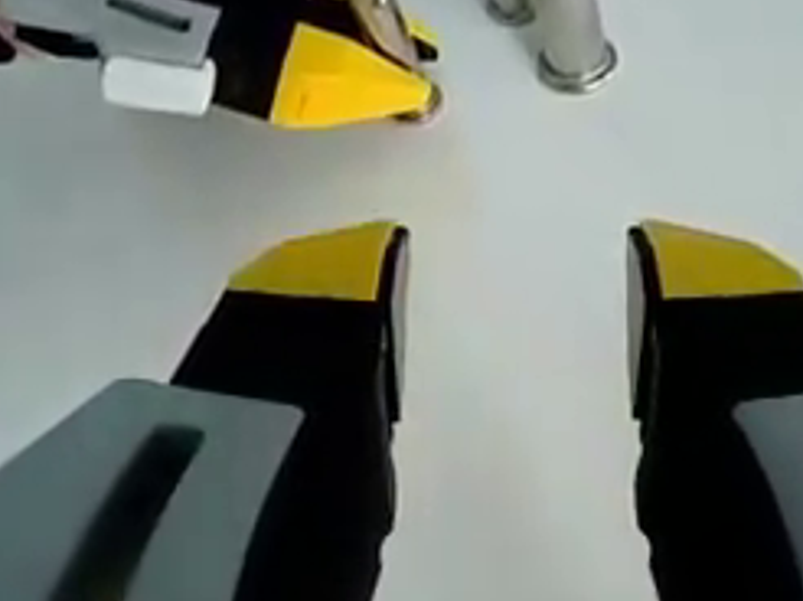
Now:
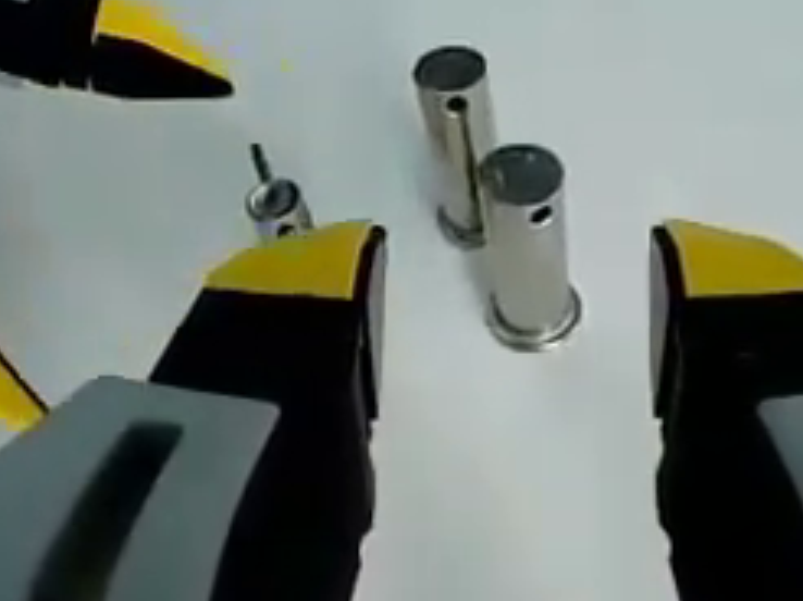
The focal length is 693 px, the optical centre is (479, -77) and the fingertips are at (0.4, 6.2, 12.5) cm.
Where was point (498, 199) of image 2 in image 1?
out of view
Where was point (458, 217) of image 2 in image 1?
[506, 3]
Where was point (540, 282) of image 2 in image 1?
[576, 14]
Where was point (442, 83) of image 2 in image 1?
out of view
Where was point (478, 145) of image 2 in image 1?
out of view
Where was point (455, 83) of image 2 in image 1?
out of view
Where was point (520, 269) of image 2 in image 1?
[558, 2]
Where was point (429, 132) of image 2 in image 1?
out of view
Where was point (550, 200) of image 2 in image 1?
out of view
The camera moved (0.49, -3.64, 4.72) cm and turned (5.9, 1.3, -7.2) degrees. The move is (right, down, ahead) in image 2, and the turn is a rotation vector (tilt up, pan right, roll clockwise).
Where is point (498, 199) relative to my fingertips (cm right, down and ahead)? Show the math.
Same point in image 1: out of view, so can't triangulate
Estimated depth ≈ 14.1 cm
Right of the camera ≈ 0.4 cm
Down from the camera ≈ 6.0 cm
Offset = (right, down, depth) - fingertips = (0.4, 6.0, 14.1) - (0.4, 6.2, 12.5) = (0.0, -0.2, 1.6) cm
Would closing now pinch that exact spot? no
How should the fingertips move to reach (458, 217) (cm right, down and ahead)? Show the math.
Same point in image 1: (506, 3)
Lens distortion: too large to triangulate
Estimated depth ≈ 19.9 cm
Right of the camera ≈ -0.6 cm
Down from the camera ≈ 9.0 cm
Offset = (right, down, depth) - fingertips = (-0.6, 9.0, 19.9) - (0.4, 6.2, 12.5) = (-1.0, 2.8, 7.4) cm
Would closing now pinch that exact spot? no
